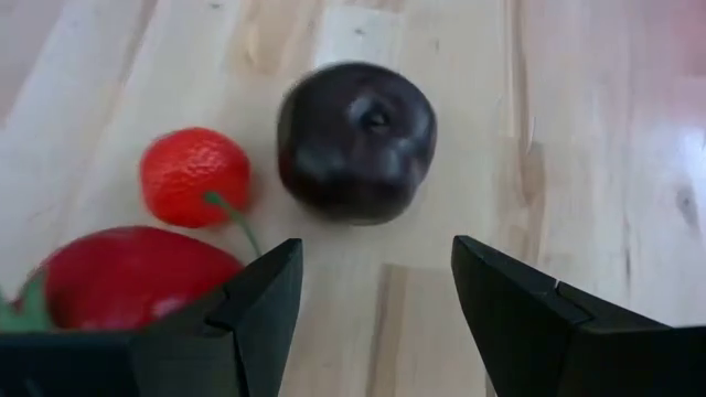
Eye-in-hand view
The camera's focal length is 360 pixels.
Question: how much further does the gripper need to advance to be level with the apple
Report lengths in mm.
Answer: 17

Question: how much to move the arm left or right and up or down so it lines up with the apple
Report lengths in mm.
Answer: left: 9 / up: 37

